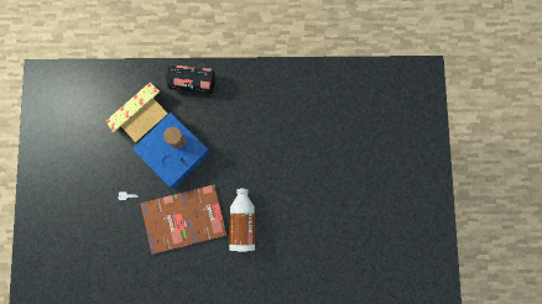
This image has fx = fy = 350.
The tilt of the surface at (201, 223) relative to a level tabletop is 0°.
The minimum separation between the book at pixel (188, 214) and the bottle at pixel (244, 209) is 1.5cm.
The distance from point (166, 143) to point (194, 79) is 18.8cm.
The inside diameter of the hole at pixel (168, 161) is 3.4cm.
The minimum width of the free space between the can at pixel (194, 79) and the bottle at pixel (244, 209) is 27.5cm.
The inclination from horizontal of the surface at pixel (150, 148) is 0°.
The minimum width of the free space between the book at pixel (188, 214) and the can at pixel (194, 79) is 25.1cm.
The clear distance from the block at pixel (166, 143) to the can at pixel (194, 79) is 7.2cm.
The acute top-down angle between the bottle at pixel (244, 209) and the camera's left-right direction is 90°.
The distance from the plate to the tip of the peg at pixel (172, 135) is 6.3cm.
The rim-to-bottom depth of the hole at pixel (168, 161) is 0.4cm.
